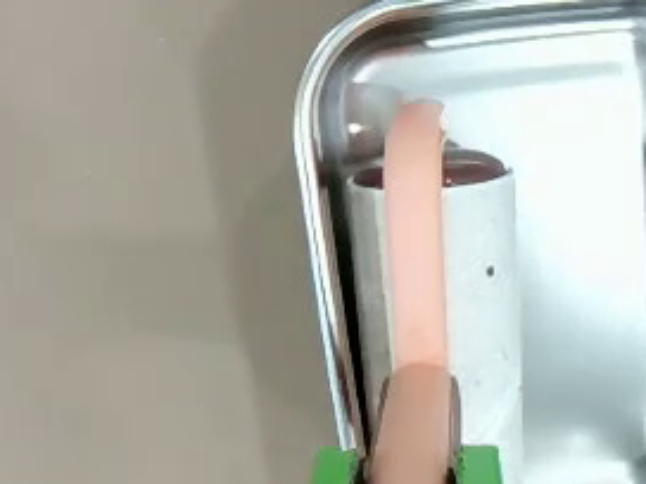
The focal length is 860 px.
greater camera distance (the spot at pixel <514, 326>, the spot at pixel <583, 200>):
the spot at pixel <583, 200>
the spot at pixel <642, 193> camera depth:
251 mm
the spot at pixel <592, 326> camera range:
261 mm
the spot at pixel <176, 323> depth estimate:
259 mm
